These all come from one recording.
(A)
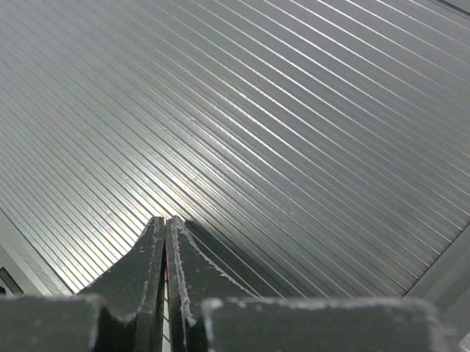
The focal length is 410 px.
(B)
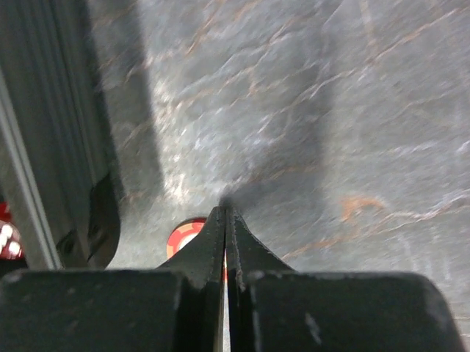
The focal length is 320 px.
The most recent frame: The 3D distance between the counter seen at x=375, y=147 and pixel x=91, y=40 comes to 0.12 meters.
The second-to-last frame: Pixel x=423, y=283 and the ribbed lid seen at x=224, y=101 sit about 0.09 meters from each other.
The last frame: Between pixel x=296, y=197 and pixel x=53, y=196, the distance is 0.10 meters.
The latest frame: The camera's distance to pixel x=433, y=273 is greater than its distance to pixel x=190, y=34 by 0.03 meters.
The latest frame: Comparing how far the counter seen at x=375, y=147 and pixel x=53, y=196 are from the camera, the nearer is pixel x=53, y=196.
